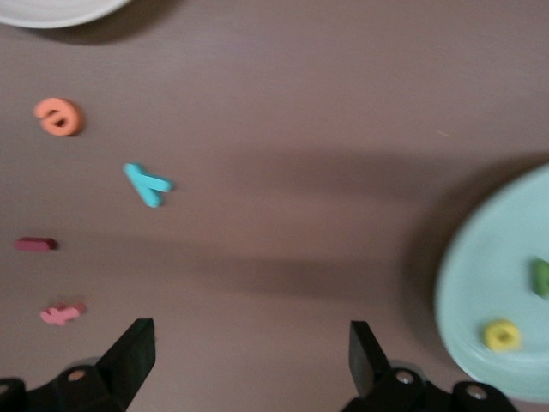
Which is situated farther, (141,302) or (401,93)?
(141,302)

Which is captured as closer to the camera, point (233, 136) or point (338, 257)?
point (233, 136)

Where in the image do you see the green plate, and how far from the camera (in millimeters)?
[479, 267], 250 millimeters

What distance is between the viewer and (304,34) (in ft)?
0.704

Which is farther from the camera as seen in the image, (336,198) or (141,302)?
(141,302)

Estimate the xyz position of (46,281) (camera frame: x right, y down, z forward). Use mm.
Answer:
(-193, 62, 276)

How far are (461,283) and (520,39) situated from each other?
0.564 feet

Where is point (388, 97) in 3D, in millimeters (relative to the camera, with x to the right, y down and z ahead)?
(76, -75, 224)

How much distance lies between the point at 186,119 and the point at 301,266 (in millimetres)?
140

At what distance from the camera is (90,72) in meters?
0.225

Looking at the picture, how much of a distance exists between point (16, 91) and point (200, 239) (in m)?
0.165

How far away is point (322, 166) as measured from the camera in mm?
240

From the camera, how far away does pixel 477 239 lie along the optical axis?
0.783 feet

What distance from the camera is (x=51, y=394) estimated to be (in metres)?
0.100

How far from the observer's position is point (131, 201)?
25.2 centimetres

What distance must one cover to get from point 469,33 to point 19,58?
0.982ft

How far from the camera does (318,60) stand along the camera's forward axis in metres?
0.219

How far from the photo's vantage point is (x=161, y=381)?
304 millimetres
